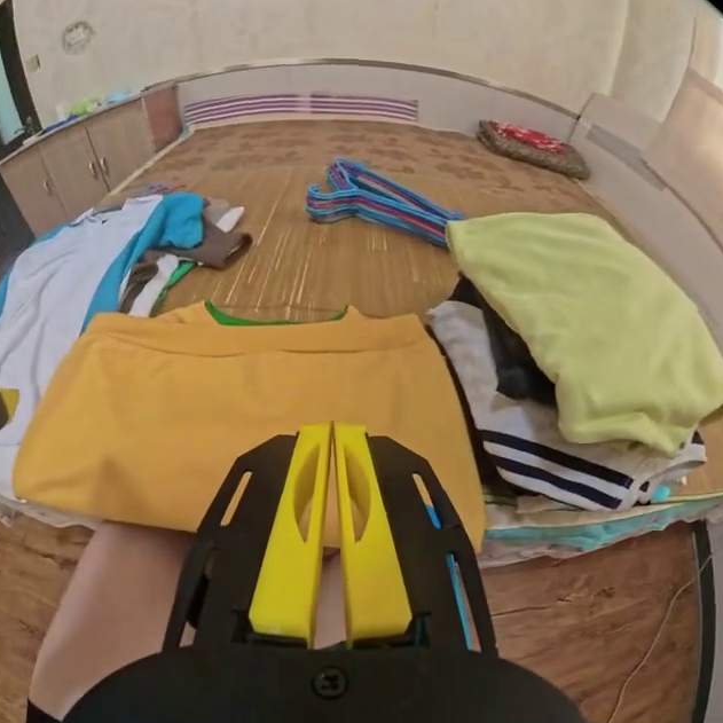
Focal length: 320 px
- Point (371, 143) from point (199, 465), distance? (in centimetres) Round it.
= 155
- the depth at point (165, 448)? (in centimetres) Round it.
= 31
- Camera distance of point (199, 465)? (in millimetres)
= 312
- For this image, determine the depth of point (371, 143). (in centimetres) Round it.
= 134
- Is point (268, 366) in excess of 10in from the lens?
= yep
